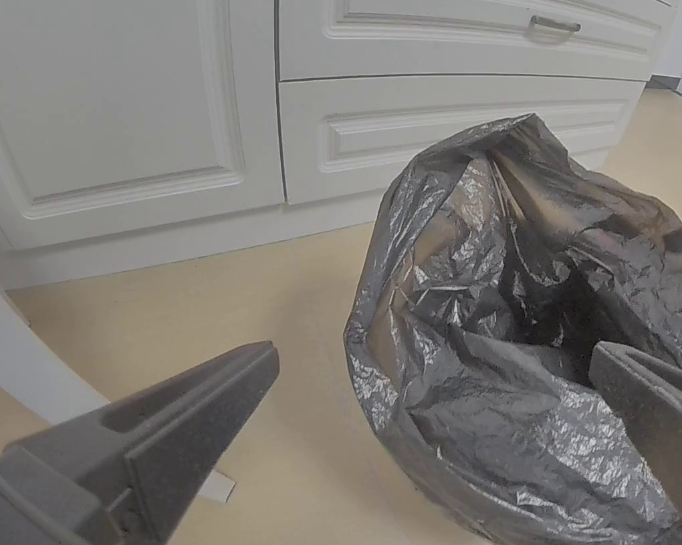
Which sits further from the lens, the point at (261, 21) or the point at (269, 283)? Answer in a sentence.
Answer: It would be the point at (269, 283).
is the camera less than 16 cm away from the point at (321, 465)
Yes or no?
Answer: no
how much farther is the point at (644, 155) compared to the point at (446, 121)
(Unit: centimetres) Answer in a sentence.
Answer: I'd say 31.2 cm.
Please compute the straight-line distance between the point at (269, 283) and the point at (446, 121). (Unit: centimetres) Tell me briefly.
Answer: ~34.9 cm
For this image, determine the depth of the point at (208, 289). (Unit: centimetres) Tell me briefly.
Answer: 50.4 cm from the camera.
